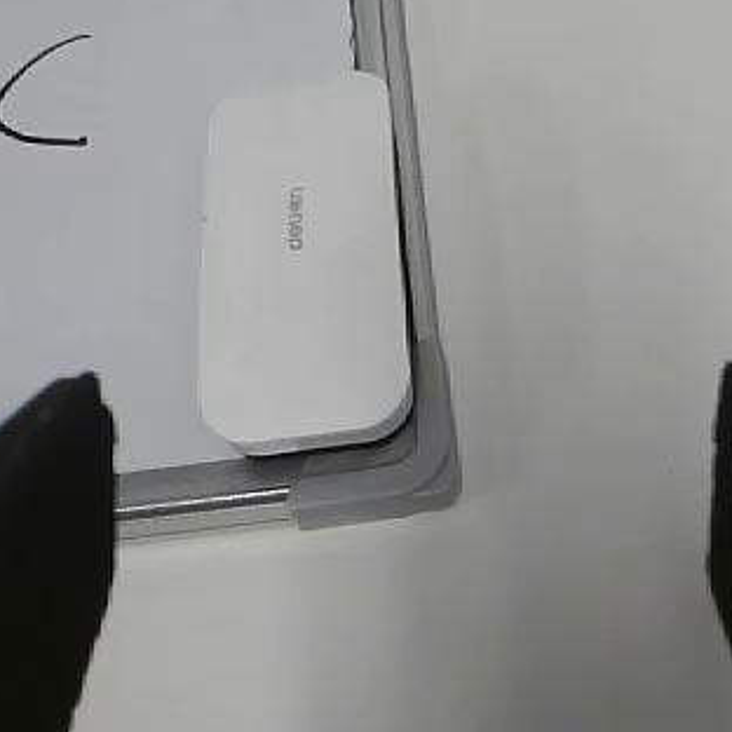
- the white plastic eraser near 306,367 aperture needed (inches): 2.3
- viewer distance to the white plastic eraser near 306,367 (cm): 32.4
